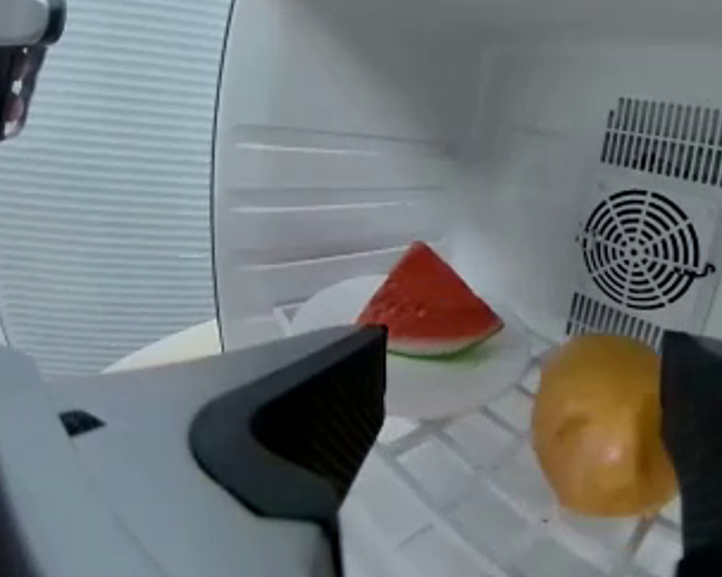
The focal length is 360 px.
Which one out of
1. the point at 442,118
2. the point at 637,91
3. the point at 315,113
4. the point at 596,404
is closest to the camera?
the point at 596,404

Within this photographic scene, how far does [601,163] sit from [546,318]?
0.137m

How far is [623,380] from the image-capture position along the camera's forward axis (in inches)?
4.64

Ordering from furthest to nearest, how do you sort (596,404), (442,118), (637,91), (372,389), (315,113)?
1. (442,118)
2. (315,113)
3. (637,91)
4. (596,404)
5. (372,389)

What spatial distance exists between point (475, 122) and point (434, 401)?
0.229m

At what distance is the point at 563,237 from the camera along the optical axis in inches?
9.47

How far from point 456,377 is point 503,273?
13.1 cm

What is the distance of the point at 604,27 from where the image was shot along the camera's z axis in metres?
0.143

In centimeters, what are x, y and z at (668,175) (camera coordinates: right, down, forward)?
(18.2, -5.9, 15.6)

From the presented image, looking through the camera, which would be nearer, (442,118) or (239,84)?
(239,84)

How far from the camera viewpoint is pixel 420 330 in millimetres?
231

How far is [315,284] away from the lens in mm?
300

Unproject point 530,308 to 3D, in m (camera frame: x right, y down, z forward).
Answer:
(0.137, 0.023, 0.289)

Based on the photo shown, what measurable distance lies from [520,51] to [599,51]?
0.245 feet

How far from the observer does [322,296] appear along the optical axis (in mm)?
290

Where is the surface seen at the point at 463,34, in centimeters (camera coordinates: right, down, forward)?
(6.8, -20.2, 23.6)

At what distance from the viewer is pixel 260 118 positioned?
0.226 meters

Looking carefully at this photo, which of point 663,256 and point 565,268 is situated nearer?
point 663,256

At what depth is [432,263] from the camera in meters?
0.221

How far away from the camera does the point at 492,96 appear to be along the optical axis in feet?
0.873

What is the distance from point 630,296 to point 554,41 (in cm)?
20.0

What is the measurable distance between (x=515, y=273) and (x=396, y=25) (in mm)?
224

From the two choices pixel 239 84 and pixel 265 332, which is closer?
pixel 239 84
